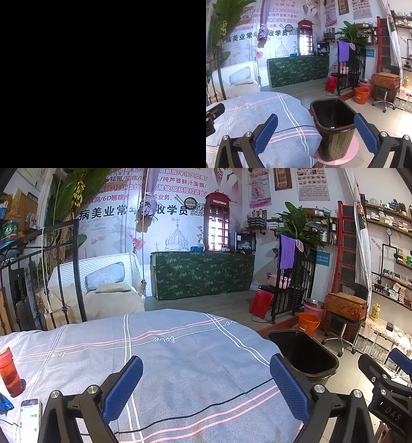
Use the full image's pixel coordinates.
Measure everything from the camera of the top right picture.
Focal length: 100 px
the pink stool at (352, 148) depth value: 48.1cm
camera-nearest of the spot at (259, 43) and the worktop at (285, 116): The worktop at (285, 116)
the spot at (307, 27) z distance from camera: 276.2cm
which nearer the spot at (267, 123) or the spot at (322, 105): The spot at (267, 123)
